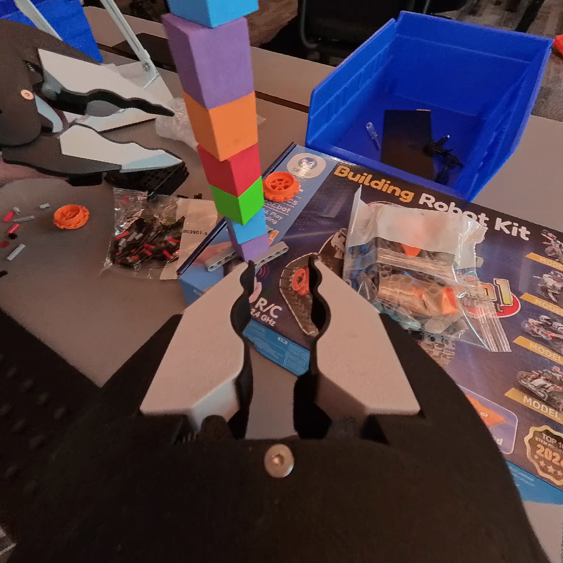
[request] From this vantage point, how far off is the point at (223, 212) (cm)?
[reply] Roughly 18 centimetres.
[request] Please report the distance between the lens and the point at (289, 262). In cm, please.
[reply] Roughly 23 centimetres from the viewpoint.
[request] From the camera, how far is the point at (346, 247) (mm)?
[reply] Approximately 214 millimetres.
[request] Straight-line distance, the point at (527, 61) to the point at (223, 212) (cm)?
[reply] Roughly 50 centimetres.
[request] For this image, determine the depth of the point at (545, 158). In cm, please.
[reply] It's roughly 38 centimetres from the lens.
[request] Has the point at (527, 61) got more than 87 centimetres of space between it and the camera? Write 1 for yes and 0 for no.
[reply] 0
